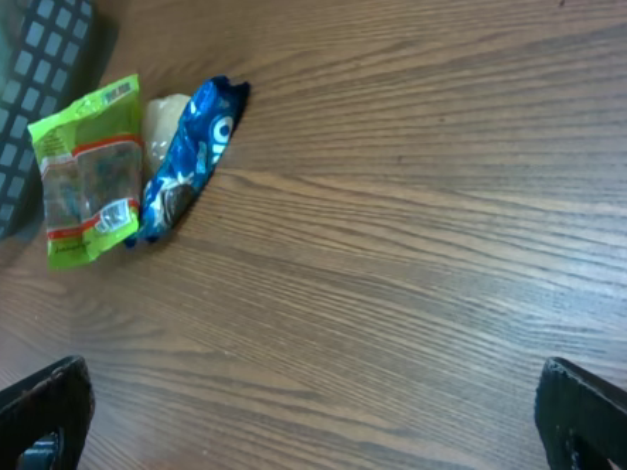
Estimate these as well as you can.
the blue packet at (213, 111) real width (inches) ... 1.8
